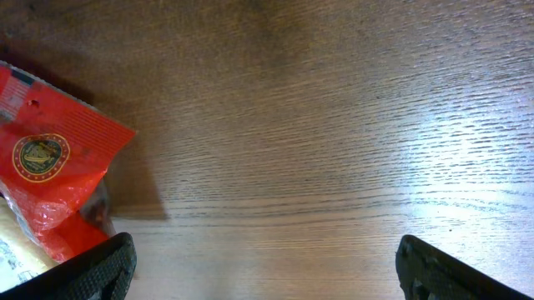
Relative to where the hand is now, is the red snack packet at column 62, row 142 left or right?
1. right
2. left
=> 2. left
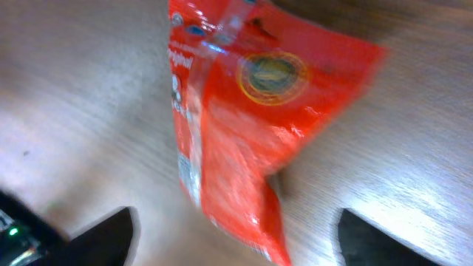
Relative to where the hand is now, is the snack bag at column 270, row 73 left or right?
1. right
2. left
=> 1. right
